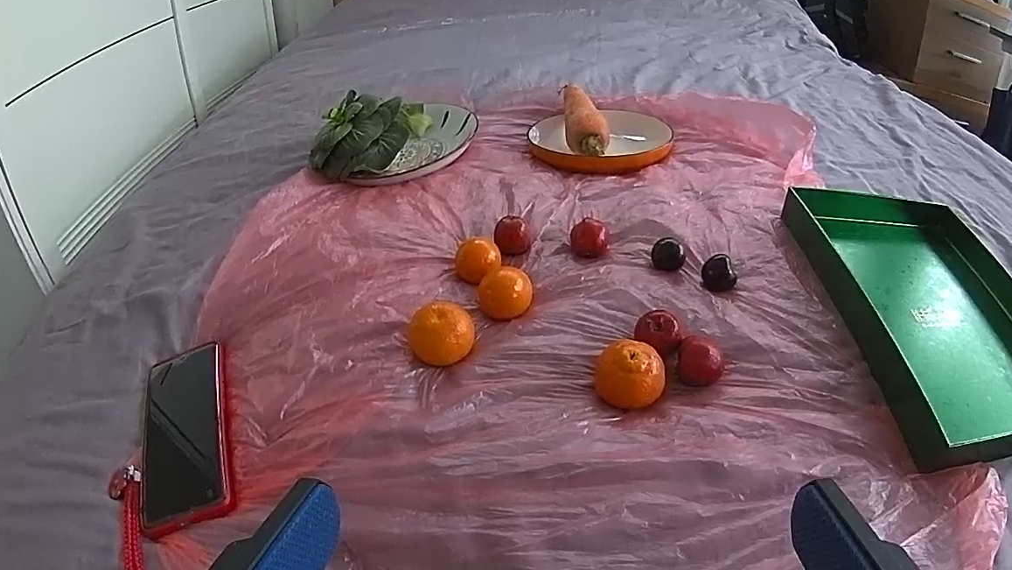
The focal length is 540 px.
Which is the more distant of the carrot and the green tray?
=> carrot
Do you know how wide the large orange located at (x=627, y=366) is? (in cm) A rough figure will do.
=> 4
Estimate the distance between the camera and the large orange located at (x=627, y=366). (in cm) A rough figure will do.
=> 32
